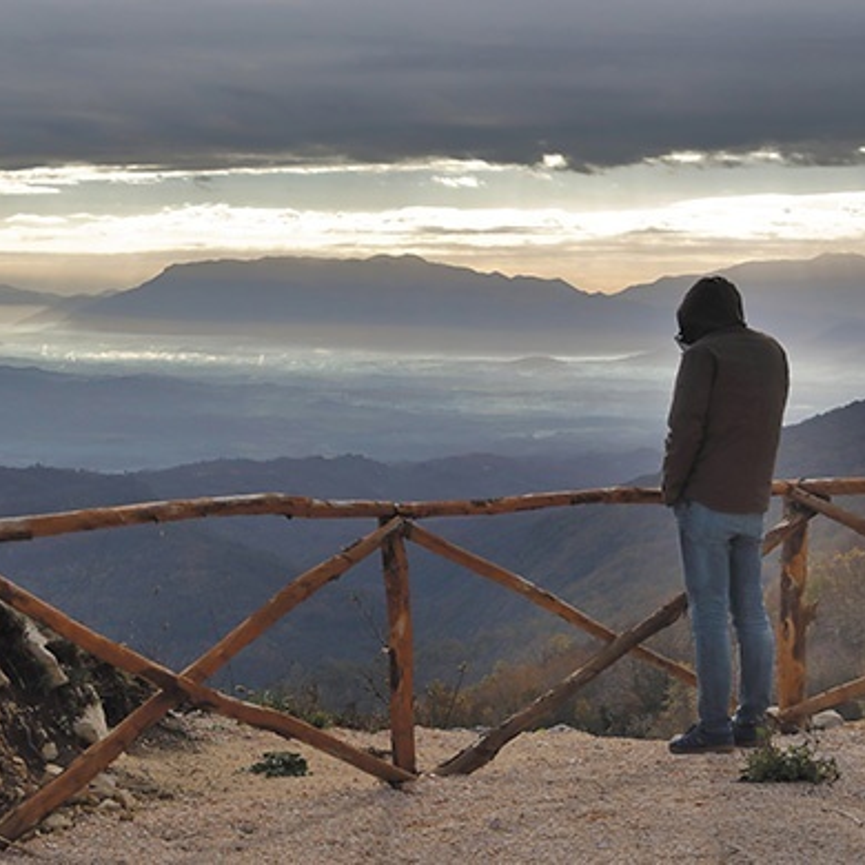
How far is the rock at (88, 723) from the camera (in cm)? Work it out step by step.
Opposite edges: (102, 703), (76, 735)
Physical size ≈ 24.6 cm
Size in the image = √((102 - 76)² + (735 - 703)²) = 41 px
Focal length ≈ 1510 px
Depth = focal length · physical size / size in the image = 1510 · 24.6 / 41 = 906.0 cm
